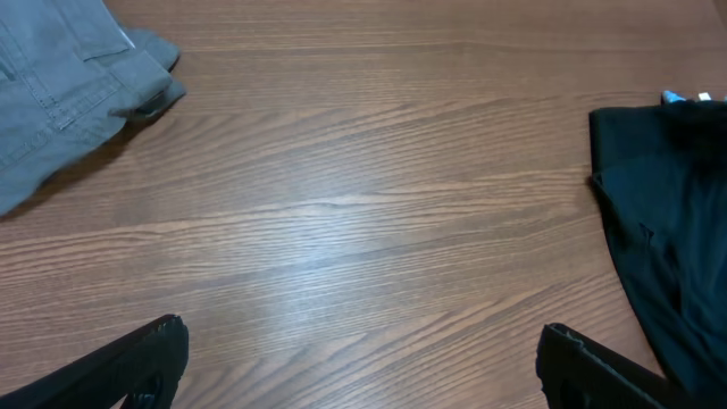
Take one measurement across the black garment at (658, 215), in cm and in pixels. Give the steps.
True size ≈ 40.6 cm
Edge pixels: (658, 107), (658, 358)
Size in pixels = 358 - 107 = 251 px
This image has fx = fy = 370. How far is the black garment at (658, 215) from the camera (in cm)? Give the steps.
Depth = focal length × true size / size in pixels = 370 × 40.6 / 251 = 59.8 cm
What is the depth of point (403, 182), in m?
0.483
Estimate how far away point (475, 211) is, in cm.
49.9
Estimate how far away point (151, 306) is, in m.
0.373
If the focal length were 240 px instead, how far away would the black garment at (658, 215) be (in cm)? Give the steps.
Depth = focal length × true size / size in pixels = 240 × 40.6 / 251 = 38.8 cm
